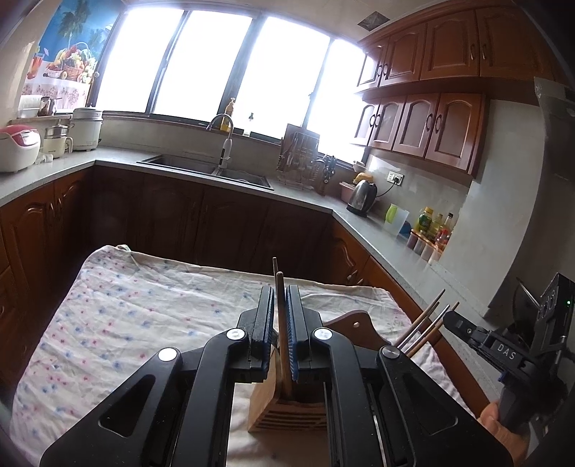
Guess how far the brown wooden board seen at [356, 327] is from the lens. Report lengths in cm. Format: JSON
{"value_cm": 20.0}

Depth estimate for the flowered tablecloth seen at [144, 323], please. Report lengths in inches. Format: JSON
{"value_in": 11.6}

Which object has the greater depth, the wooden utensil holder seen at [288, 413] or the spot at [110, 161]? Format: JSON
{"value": "spot at [110, 161]"}

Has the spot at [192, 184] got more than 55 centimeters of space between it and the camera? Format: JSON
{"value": true}

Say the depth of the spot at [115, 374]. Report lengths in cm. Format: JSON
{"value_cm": 19.2}

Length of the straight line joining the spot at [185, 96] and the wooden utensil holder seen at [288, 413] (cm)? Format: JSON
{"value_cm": 200.5}

